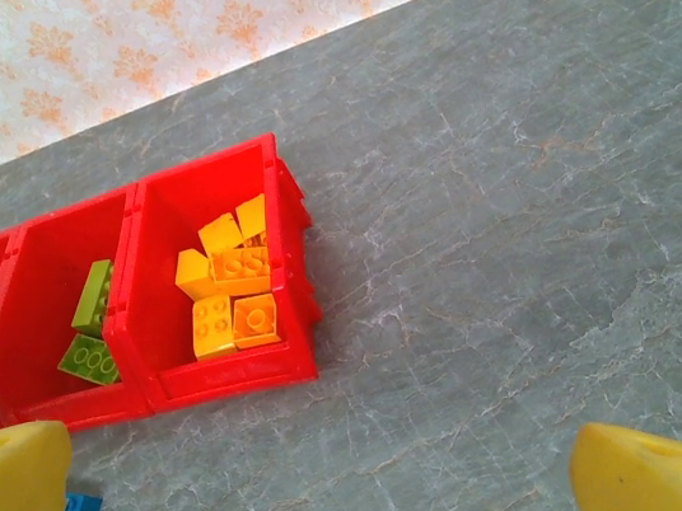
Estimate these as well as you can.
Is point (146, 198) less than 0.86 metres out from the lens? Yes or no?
yes
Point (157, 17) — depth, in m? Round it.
roughly 0.56 metres
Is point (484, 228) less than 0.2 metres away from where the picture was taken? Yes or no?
no
